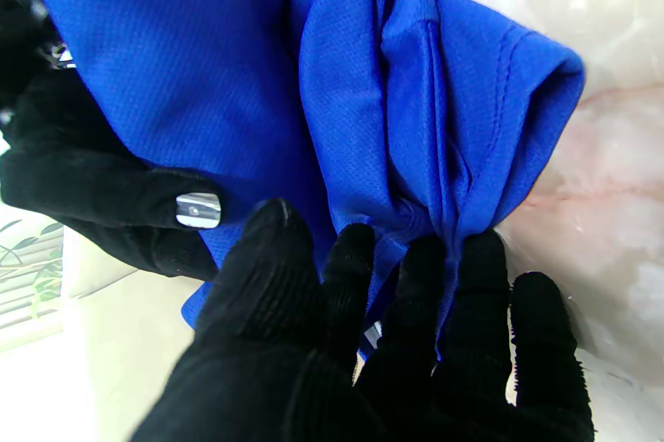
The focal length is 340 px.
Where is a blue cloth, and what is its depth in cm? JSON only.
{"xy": [376, 109], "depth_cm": 12.1}
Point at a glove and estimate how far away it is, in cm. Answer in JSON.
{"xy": [73, 177], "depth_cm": 12.4}
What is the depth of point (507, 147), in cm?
10.3
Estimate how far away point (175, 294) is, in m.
0.514
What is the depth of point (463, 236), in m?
0.131
